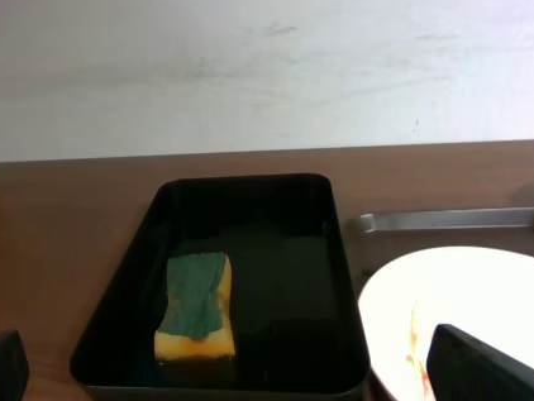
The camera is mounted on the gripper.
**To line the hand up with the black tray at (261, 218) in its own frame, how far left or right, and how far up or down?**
To center the black tray at (261, 218) on the tool axis, the gripper moves 3.4 cm to the right and 14.4 cm down.

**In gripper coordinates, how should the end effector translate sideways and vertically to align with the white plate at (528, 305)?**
You'd move 22.3 cm to the right and 13.0 cm down.

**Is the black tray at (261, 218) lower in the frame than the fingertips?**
No.

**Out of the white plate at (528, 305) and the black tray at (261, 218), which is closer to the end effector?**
The white plate — that one's closer.

